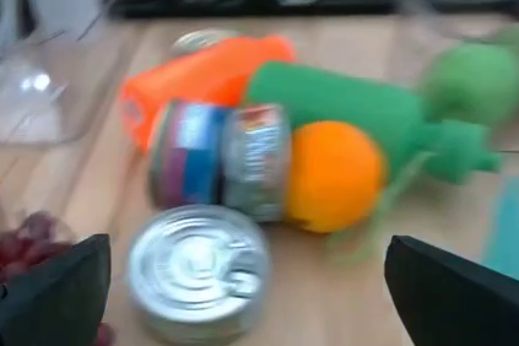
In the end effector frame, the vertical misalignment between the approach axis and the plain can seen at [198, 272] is 2.8 inches down.
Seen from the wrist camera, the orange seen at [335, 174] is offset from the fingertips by 2.7 inches to the right.
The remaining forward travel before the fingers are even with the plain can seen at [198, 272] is 3.9 inches.
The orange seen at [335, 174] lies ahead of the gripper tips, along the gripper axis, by 5.5 inches.
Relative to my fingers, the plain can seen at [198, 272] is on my left.
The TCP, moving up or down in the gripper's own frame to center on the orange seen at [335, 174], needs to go 1.0 inches down.
